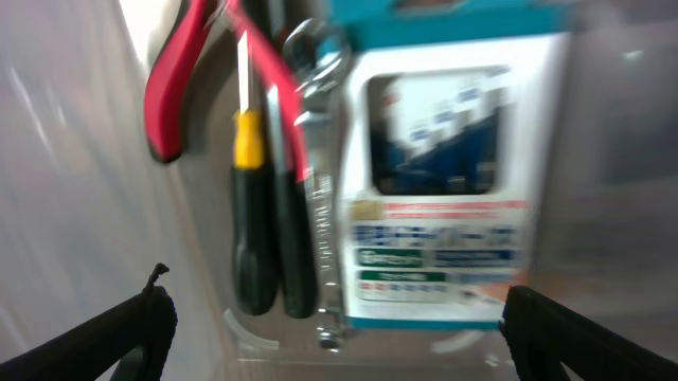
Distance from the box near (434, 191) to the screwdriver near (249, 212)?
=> I get 8.0cm.
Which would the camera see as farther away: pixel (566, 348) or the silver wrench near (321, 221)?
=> That's the silver wrench near (321, 221).
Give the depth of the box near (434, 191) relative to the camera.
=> Looks like 13.1cm.
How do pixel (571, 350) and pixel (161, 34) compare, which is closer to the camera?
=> Pixel (571, 350), it seems.
